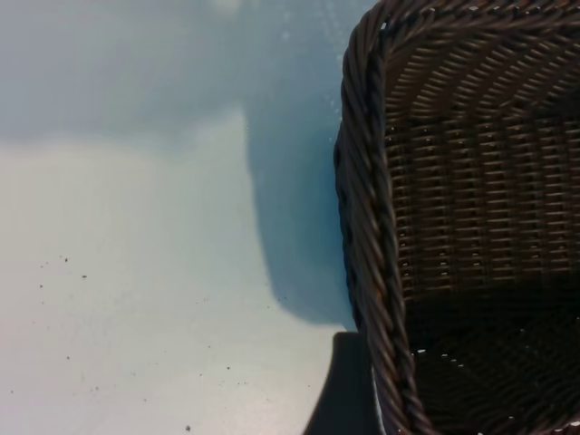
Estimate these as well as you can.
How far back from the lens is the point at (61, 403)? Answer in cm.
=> 23.0 centimetres.
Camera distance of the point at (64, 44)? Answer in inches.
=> 9.2 inches.
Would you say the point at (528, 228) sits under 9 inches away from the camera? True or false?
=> False.
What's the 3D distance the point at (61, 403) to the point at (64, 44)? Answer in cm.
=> 17.6 centimetres.
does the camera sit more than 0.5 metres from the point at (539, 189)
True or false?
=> False.
